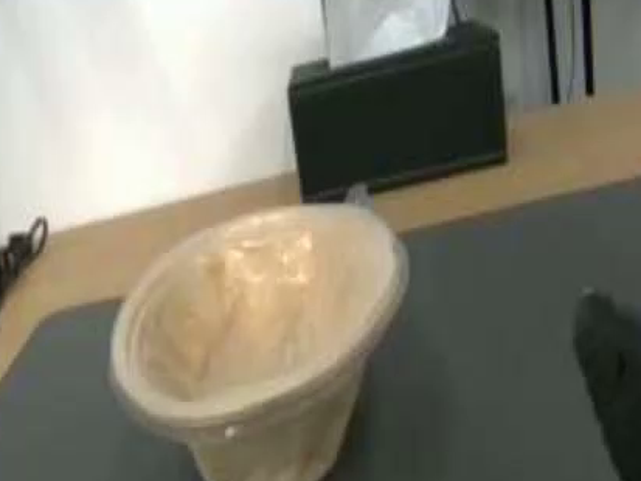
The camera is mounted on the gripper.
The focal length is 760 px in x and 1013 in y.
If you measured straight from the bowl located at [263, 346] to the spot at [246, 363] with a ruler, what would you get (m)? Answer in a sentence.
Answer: The distance of the bowl located at [263, 346] from the spot at [246, 363] is about 0.014 m.
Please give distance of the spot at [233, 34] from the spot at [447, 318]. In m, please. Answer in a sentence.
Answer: The segment joining the spot at [233, 34] and the spot at [447, 318] has a length of 0.467 m.
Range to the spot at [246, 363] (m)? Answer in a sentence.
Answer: From the viewpoint of this photo, the spot at [246, 363] is 0.447 m away.
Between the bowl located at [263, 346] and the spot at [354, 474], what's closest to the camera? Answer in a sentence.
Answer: Comparing the bowl located at [263, 346] with the spot at [354, 474], the nearer to the camera is the spot at [354, 474].
